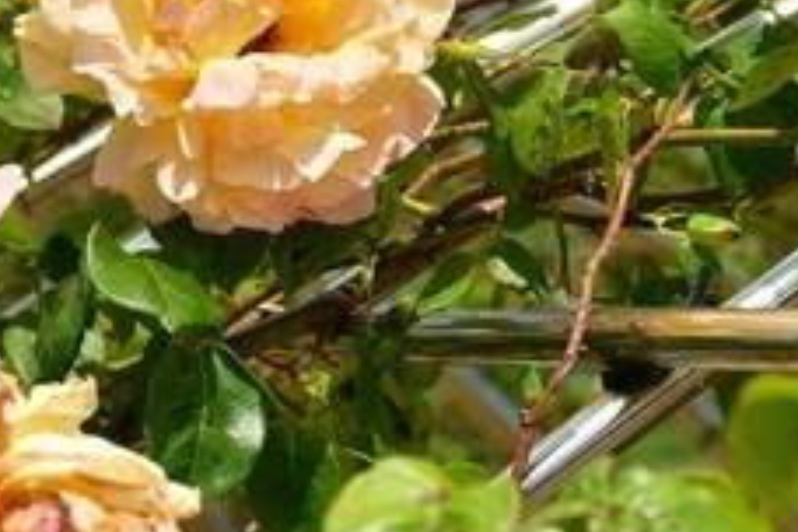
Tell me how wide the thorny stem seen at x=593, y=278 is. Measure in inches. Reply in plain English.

The true width of the thorny stem seen at x=593, y=278 is 0.2 inches.

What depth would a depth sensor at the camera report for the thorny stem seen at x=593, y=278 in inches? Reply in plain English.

From where the picture was taken, the thorny stem seen at x=593, y=278 is about 42.1 inches away.

